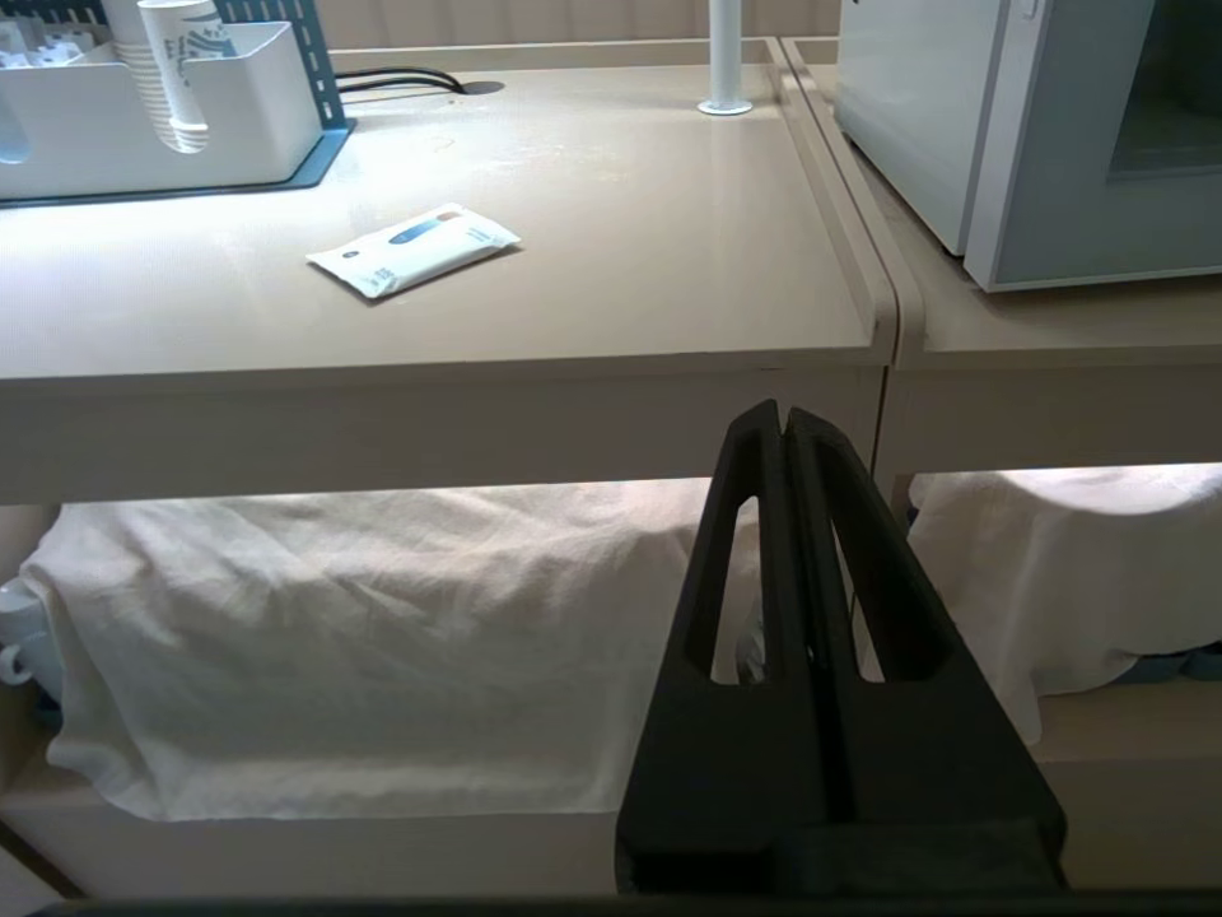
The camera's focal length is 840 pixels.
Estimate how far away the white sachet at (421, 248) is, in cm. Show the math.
Physical size ~ 12.1 cm
Edge pixels: (338, 280), (492, 222)
Size in pixels = sqrt((492 - 338)**2 + (280 - 222)**2) = 165 px
Depth = focal length * physical size / size in pixels = 840 * 12.1 / 165 = 61.6 cm
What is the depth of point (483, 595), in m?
0.787
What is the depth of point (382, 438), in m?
0.528
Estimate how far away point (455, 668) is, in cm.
80.8
